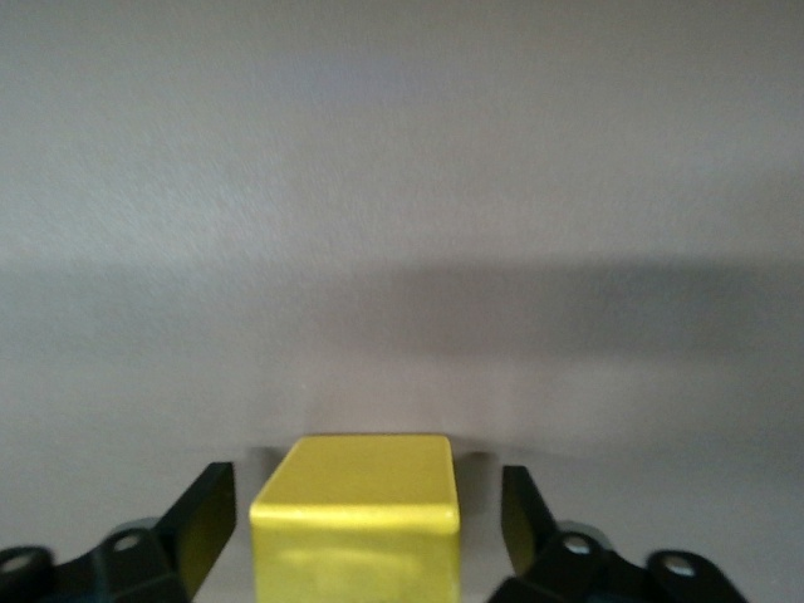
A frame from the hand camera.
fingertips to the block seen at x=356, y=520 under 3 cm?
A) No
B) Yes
A
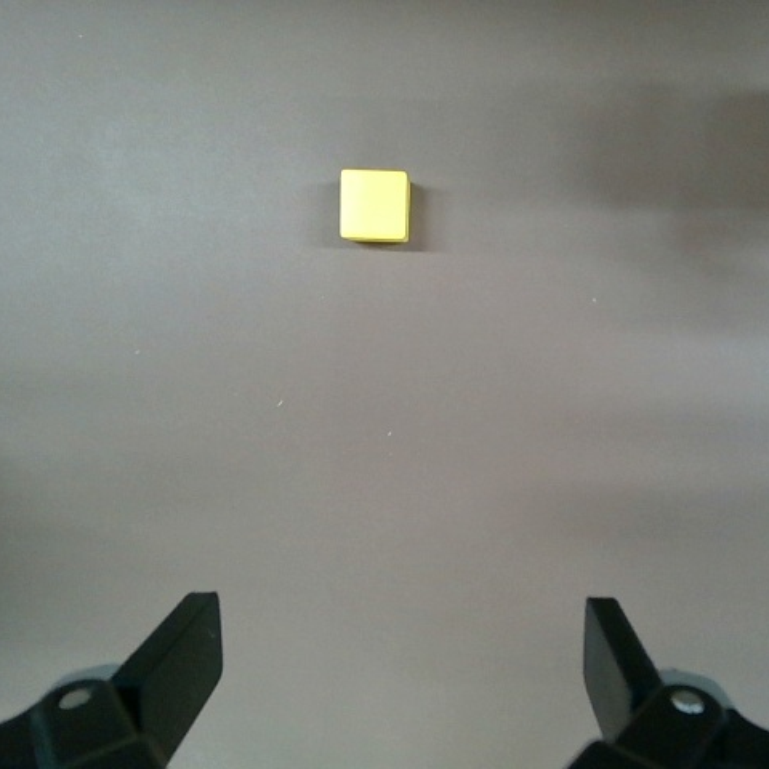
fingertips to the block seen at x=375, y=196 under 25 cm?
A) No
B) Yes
A
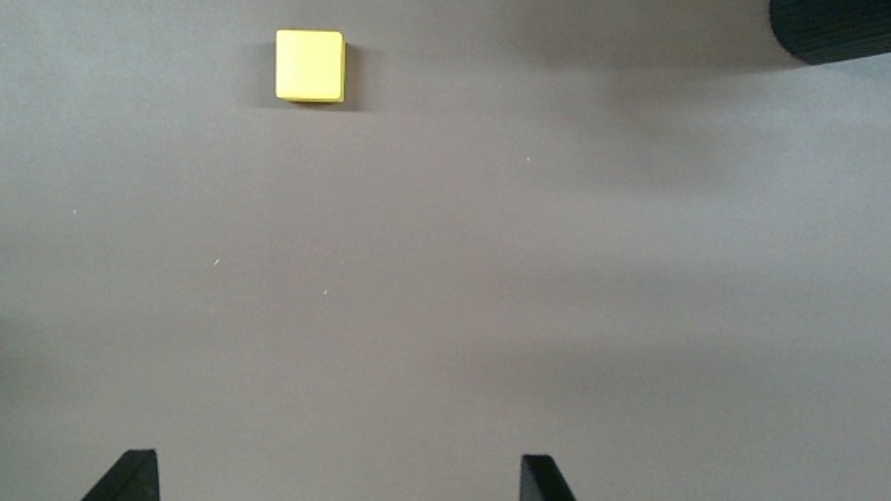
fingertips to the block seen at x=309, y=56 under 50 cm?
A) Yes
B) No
A
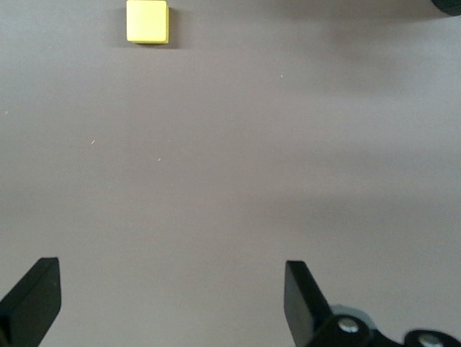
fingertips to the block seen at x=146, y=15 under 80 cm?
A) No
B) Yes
B
